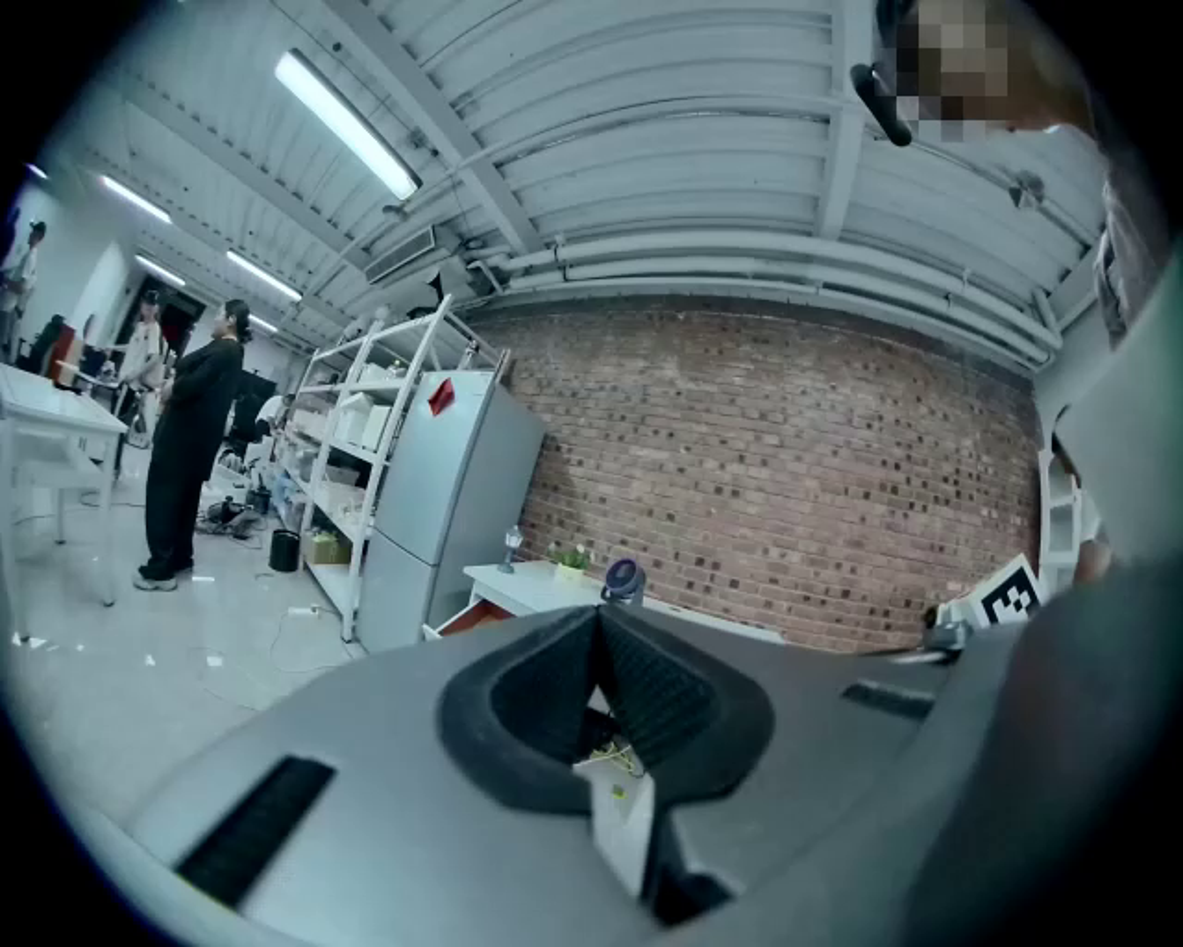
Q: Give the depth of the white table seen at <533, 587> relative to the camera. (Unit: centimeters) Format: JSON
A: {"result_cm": 100.2}
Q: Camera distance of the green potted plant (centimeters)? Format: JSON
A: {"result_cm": 117.8}
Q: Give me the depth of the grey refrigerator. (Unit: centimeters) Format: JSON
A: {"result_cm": 107.6}
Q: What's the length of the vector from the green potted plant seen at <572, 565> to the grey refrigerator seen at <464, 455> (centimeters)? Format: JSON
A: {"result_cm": 64.5}
